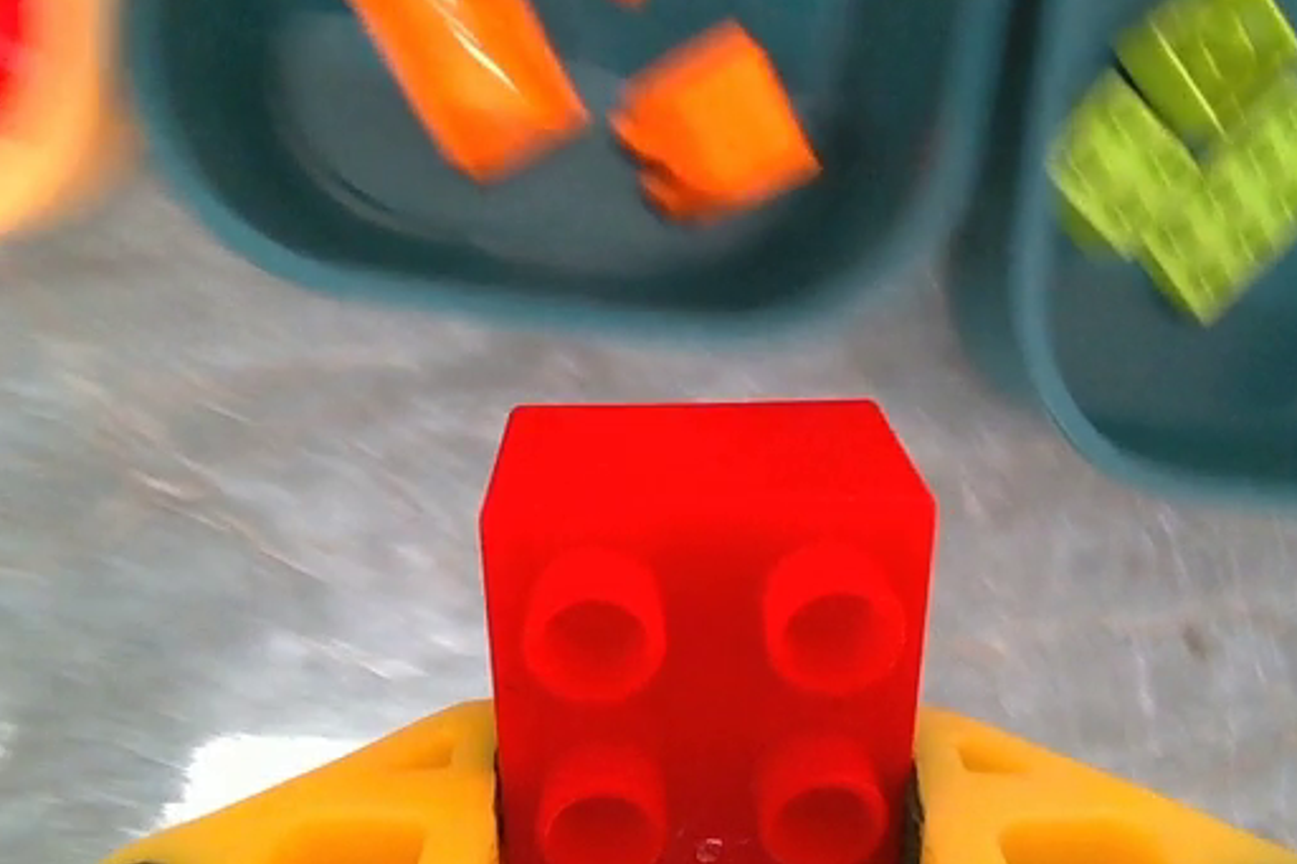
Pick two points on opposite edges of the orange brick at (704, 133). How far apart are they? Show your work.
Real span ≈ 3.9 cm
Edges: (642, 164), (783, 94)
Span in the image = √((783 − 642)² + (164 − 94)²) = 157 px
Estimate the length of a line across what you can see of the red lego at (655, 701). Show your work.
Real span ≈ 3.0 cm
Edges: (497, 701), (915, 701)
Span in the image = 915 − 497 = 418 px
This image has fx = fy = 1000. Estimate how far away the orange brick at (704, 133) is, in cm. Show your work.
Depth = focal length × real span ÷ span in the image = 1000 × 3.9 ÷ 157 = 24.8 cm
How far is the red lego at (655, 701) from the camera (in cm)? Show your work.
Depth = focal length × real span ÷ span in the image = 1000 × 3.0 ÷ 418 = 7.2 cm
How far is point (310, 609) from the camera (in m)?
0.255
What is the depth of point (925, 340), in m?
0.276
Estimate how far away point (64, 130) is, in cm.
17.7
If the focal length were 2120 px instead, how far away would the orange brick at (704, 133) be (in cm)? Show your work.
Depth = focal length × real span ÷ span in the image = 2120 × 3.9 ÷ 157 = 52.7 cm
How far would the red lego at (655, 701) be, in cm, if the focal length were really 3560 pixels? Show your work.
Depth = focal length × real span ÷ span in the image = 3560 × 3.0 ÷ 418 = 25.6 cm
